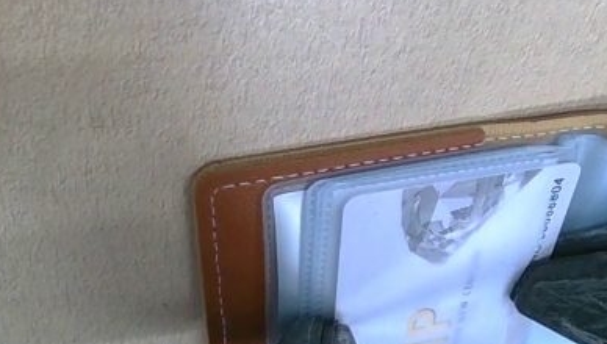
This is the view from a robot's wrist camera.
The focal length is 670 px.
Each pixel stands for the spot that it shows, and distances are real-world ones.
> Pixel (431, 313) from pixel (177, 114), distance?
0.077 metres
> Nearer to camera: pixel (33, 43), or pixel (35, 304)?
Pixel (33, 43)
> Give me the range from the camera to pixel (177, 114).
0.112 metres
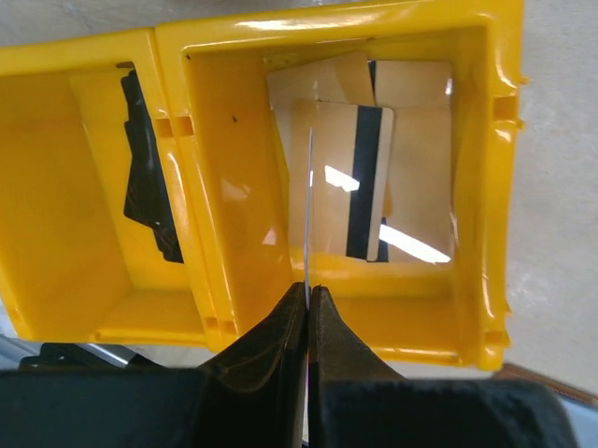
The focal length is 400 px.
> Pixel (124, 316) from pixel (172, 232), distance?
0.063 metres
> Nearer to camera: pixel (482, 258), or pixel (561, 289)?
Pixel (482, 258)
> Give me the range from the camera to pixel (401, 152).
0.205 metres
